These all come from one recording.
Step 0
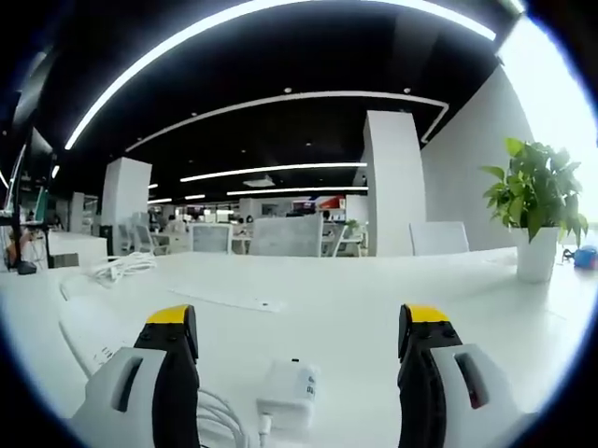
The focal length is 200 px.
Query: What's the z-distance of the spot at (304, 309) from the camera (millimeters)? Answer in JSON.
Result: {"value_mm": 306}
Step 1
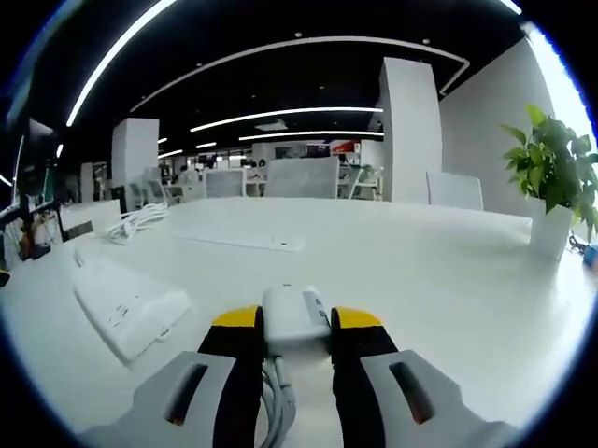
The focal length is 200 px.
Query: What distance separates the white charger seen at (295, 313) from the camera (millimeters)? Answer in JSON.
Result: {"value_mm": 98}
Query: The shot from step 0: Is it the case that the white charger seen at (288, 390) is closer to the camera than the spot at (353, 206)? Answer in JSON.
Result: {"value": true}
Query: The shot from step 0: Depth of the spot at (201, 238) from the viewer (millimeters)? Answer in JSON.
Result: {"value_mm": 1775}
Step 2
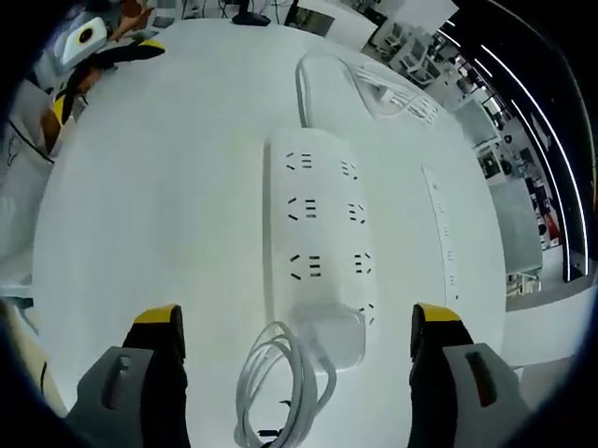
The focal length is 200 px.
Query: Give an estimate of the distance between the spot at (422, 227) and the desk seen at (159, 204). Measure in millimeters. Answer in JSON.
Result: {"value_mm": 312}
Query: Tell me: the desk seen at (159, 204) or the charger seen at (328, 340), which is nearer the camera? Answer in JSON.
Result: {"value": "charger"}
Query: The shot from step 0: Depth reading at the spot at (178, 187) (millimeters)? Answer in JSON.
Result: {"value_mm": 4743}
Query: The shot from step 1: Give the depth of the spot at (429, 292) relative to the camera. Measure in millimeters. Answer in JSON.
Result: {"value_mm": 181}
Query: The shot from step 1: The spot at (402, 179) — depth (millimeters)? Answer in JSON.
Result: {"value_mm": 2299}
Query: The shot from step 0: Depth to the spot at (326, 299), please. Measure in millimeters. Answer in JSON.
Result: {"value_mm": 353}
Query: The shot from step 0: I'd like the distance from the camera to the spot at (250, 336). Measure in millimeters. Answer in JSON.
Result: {"value_mm": 213}
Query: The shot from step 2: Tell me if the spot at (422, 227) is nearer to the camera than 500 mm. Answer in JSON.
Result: {"value": true}
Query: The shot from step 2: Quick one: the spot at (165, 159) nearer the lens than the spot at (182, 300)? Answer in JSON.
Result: {"value": false}
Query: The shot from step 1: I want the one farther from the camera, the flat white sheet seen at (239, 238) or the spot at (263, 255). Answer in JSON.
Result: {"value": "flat white sheet seen at (239, 238)"}
